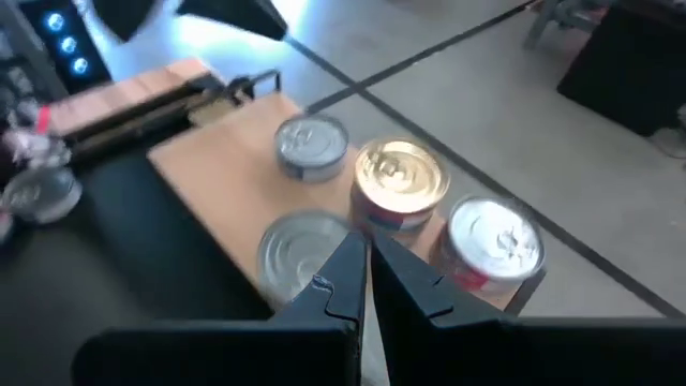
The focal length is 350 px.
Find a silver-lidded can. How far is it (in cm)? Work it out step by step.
Position in the image: (311, 139)
Endpoints: (277, 147), (346, 147)
Span in the image = 346 − 277 = 69 px
True span ≈ 7.9 cm
Depth = focal length × true span / span in the image = 350 × 7.9 / 69 = 40.1 cm
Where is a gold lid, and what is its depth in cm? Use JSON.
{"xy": [401, 176], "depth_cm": 31.2}
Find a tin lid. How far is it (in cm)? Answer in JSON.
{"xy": [494, 236], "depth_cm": 30.4}
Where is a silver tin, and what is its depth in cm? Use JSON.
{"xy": [41, 196], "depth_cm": 50.4}
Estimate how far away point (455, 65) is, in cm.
235.6
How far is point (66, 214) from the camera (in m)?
0.524
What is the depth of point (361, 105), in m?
2.032
